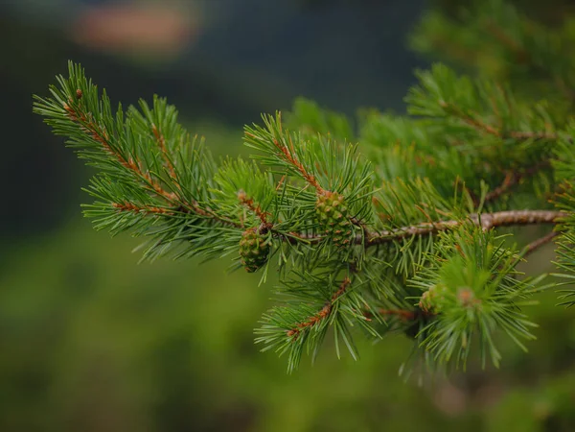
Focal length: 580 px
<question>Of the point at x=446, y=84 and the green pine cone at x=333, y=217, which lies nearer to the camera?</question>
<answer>the green pine cone at x=333, y=217</answer>
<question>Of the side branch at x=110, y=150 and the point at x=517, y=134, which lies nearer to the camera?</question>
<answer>the side branch at x=110, y=150</answer>
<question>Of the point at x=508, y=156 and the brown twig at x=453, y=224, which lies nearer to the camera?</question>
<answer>the brown twig at x=453, y=224</answer>
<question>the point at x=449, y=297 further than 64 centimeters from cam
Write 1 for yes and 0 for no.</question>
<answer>0</answer>
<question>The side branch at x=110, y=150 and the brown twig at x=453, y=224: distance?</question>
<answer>23.4 centimeters</answer>
